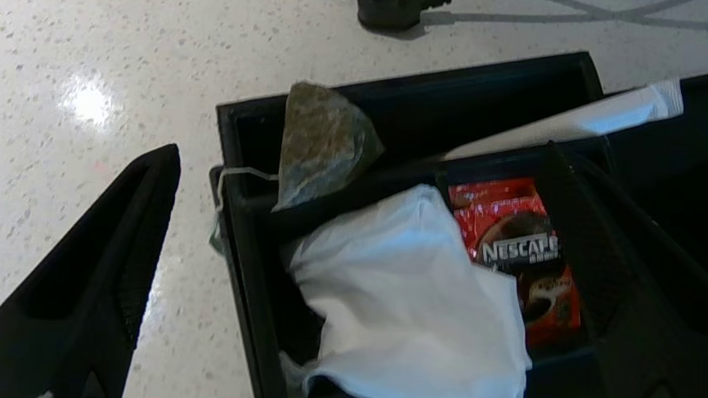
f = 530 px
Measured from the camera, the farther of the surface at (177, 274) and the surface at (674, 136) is the surface at (674, 136).
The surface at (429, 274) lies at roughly 19 cm from the camera.
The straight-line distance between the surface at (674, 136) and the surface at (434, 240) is 23 cm.
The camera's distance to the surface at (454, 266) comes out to 20 cm.
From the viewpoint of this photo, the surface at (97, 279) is 8 cm away.
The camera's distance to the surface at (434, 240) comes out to 20 cm.
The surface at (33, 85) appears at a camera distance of 29 cm.
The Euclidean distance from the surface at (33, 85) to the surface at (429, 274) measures 25 cm.
